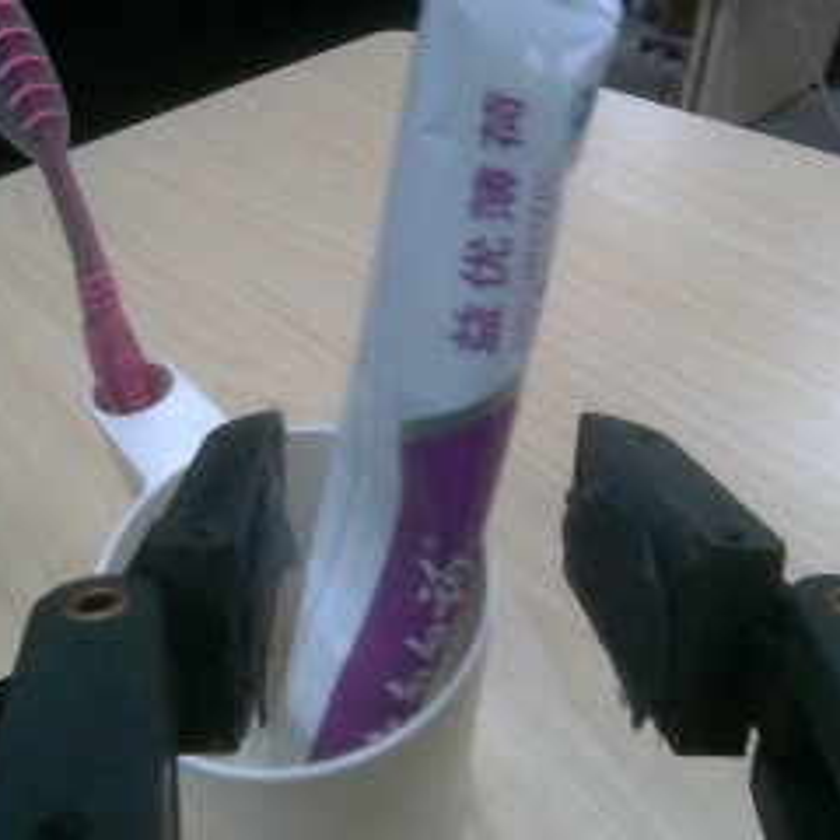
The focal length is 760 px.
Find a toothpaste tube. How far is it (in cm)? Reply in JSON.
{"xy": [512, 54], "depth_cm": 10.6}
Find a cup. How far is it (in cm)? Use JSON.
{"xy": [390, 792], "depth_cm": 12.7}
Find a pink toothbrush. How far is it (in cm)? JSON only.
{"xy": [1, 61], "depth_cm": 12.5}
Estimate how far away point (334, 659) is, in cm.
14.2
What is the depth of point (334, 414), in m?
0.308
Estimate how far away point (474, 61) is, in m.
0.106
